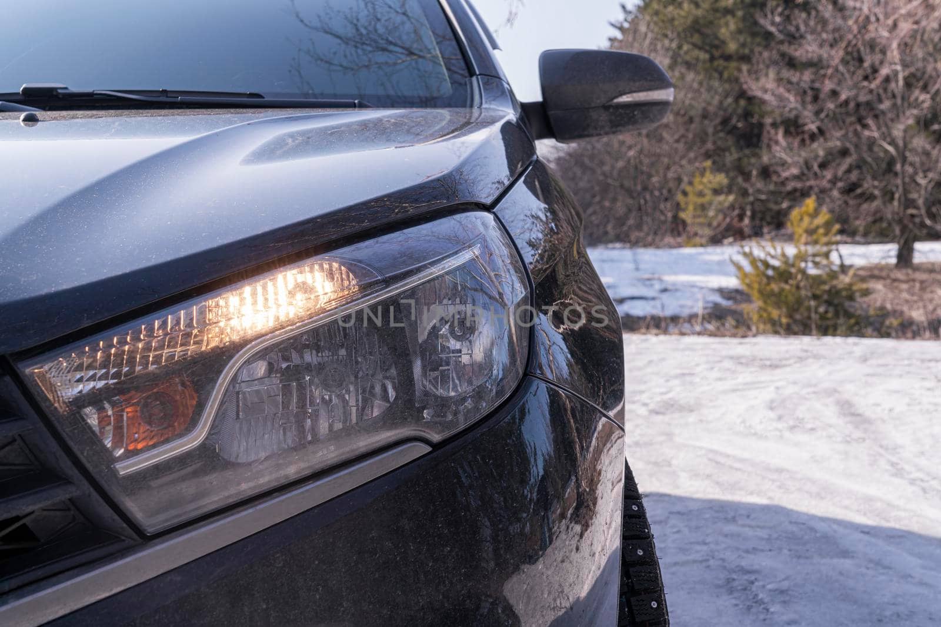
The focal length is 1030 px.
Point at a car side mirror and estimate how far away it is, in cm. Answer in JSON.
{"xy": [597, 95], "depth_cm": 187.3}
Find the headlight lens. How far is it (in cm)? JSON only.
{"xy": [296, 368], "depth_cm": 99.9}
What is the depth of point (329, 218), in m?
1.046
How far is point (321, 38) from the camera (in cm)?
175.9
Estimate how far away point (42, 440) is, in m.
0.935
